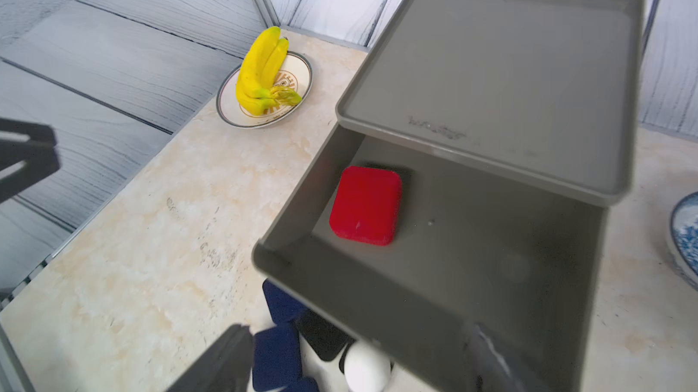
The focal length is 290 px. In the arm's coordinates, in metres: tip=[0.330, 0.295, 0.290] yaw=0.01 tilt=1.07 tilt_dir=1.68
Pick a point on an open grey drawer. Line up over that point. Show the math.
Open grey drawer: at (396, 304)
Spot straight below the gripper: (403, 359)
Error right in the picture ≈ 0.004 m
Error up in the picture ≈ 0.027 m
Picture right, in the arm's axes = (cos(yaw), sin(yaw)) = (cos(0.01), sin(0.01)) = (1.000, 0.010)
Picture up, in the arm's axes = (-sin(yaw), cos(yaw)) = (-0.010, 1.000)
Move = error right × picture right + error up × picture up = 0.004 × (1.000, 0.010) + 0.027 × (-0.010, 1.000) = (0.004, 0.027) m
New position = tip + move = (0.330, 0.295) + (0.004, 0.027) = (0.334, 0.322) m
Distance to move = √(0.004² + 0.027²) = 0.027 m
Lined up to begin with (within 0.02 m)? 0.027 ≥ 0.02, so no
